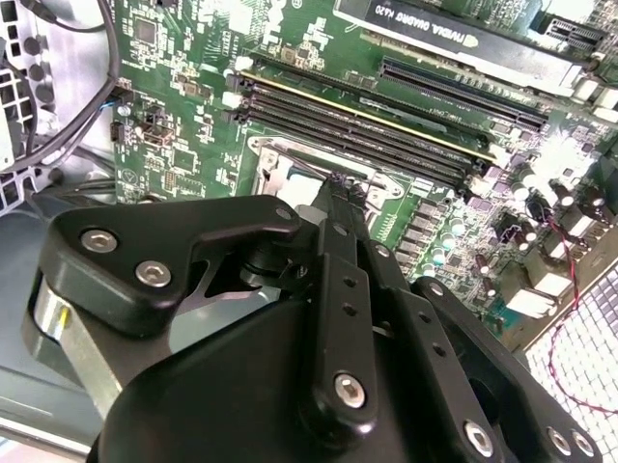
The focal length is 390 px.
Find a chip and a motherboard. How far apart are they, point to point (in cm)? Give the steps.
Chip: at (145, 28), depth: about 21.4 cm
Motherboard: at (468, 113), depth: about 20.7 cm
Difference in the image plane: about 18.6 cm
Depth difference = 21.4 - 20.7 = 0.7 cm
Total distance = sqrt(difference in the image plane^2 + depth difference^2) = sqrt(18.6^2 + 0.7^2) = 18.6 cm
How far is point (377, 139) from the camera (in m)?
0.223
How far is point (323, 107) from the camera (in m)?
0.216
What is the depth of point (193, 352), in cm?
6.5
